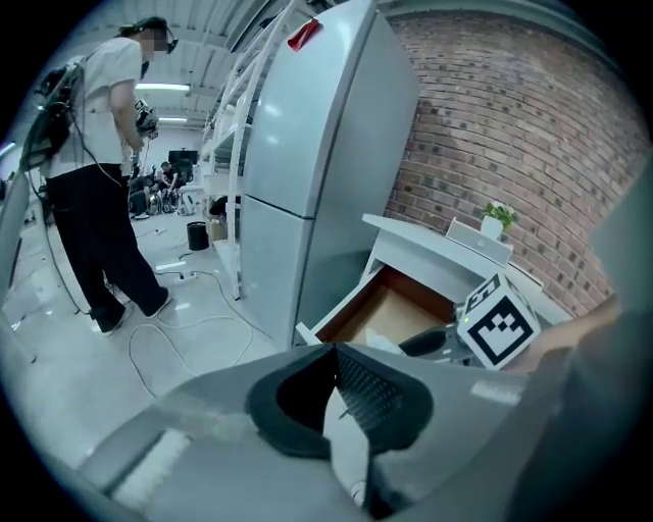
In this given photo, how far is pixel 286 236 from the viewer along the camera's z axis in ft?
1.483

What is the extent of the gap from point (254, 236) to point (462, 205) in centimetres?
93.9

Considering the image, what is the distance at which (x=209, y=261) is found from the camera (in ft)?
3.796

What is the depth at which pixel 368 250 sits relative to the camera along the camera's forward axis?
83.7 cm

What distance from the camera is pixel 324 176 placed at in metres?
0.378

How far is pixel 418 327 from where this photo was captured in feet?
1.179

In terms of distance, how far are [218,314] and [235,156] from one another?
2.771 ft

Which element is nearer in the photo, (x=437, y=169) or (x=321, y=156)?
(x=321, y=156)

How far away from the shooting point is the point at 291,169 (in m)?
0.382

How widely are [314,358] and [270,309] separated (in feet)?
2.098

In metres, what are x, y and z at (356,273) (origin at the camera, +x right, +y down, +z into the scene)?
(0.151, 0.047, 0.861)

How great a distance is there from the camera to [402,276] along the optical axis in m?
0.408

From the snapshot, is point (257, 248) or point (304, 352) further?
point (257, 248)

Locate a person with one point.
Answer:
(102, 162)

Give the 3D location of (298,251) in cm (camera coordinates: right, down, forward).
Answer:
(-9.2, -4.1, 43.8)

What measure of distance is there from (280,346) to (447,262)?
75.3 cm

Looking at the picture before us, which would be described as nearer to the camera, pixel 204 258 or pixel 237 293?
pixel 237 293

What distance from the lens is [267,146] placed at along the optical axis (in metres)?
0.437
